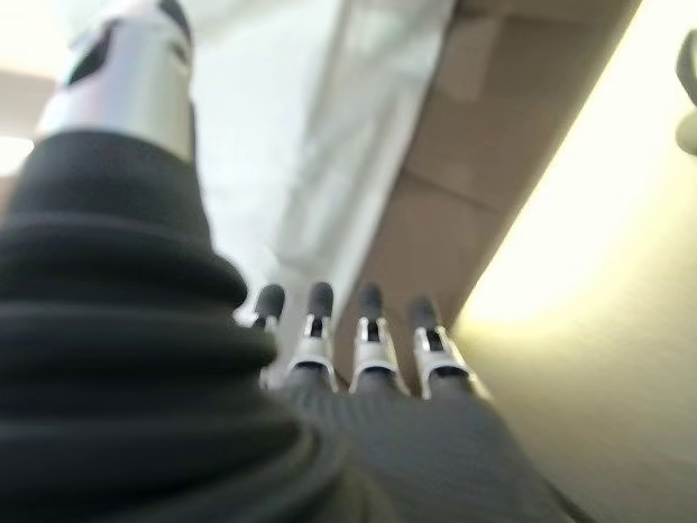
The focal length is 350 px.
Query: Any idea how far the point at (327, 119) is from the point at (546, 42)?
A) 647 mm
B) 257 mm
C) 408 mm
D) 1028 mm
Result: B) 257 mm
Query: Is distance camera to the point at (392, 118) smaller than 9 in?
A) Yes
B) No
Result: B) No
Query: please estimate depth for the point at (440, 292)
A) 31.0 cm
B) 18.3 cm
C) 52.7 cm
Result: C) 52.7 cm
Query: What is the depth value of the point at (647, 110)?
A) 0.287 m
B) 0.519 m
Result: B) 0.519 m
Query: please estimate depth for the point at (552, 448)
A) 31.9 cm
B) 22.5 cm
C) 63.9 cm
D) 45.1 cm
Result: C) 63.9 cm
